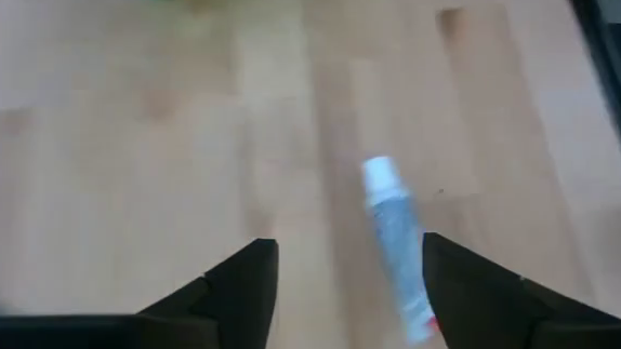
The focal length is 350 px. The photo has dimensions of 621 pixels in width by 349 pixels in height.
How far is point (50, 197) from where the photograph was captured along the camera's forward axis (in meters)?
0.23

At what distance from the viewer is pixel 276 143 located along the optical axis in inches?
9.00

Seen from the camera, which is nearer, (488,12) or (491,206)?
(491,206)

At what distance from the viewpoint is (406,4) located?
0.26 meters

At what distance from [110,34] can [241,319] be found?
265 mm

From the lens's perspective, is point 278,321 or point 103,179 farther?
point 103,179

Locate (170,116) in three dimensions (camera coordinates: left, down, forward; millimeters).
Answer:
(94, -39, 238)

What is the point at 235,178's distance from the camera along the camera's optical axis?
223 millimetres

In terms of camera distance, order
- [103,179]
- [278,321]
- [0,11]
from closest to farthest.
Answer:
[278,321], [103,179], [0,11]

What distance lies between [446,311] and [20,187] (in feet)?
0.87

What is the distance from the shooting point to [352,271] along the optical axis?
0.20 metres

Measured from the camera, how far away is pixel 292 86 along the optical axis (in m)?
0.24

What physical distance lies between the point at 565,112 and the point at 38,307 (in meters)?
0.35

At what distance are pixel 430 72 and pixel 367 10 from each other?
6.6cm

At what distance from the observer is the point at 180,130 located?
23.4 centimetres

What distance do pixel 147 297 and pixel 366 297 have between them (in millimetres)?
128

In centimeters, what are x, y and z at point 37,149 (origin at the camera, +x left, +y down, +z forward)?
(18.2, -1.7, 23.5)

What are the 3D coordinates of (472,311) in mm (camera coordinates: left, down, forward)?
(-36, 30, 76)

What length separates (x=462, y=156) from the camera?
221 millimetres

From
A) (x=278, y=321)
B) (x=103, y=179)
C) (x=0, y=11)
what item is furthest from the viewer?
(x=0, y=11)

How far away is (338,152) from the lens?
22.5cm

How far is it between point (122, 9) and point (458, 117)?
25.4 centimetres
